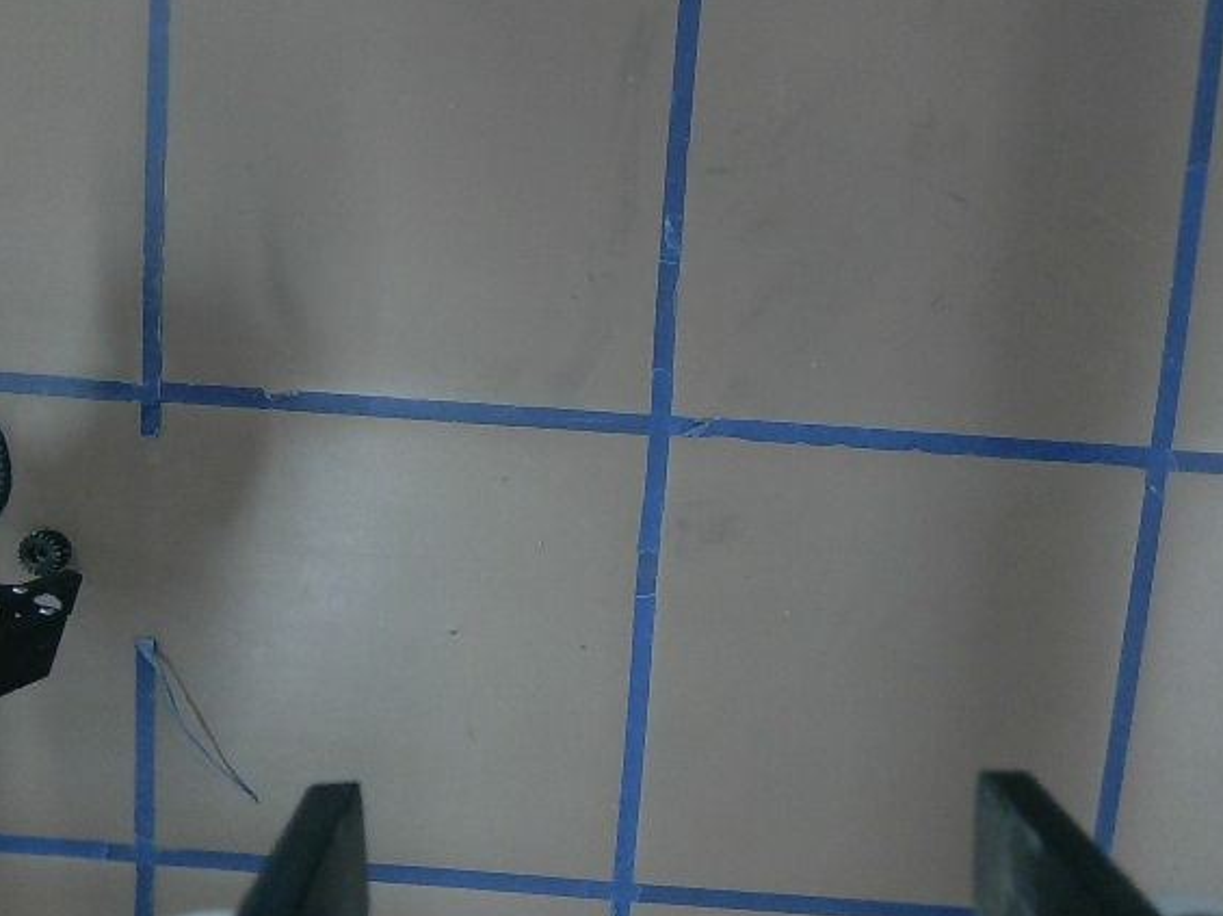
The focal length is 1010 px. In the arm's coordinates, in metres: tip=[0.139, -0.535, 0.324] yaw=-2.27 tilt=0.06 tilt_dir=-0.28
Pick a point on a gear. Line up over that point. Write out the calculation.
Gear: at (44, 551)
Spot straight below the gripper: (632, 518)
Offset right in the image ≈ -0.288 m
Offset up in the image ≈ -0.010 m
Image right, in the arm's axes = (cos(yaw), sin(yaw)) = (cos(-2.27), sin(-2.27)) = (-0.644, -0.765)
Image up, in the arm's axes = (-sin(yaw), cos(yaw)) = (0.765, -0.644)
Move = offset right × image right + offset up × image up = -0.288 × (-0.644, -0.765) + (-0.010) × (0.765, -0.644) = (0.178, 0.227) m
Goal = tip + move = (0.139, -0.535) + (0.178, 0.227) = (0.317, -0.308) m
Length of the move = √(0.178² + 0.227²) = 0.288 m
Lined up already (within 0.02 m)? 0.288 ≥ 0.02, so no
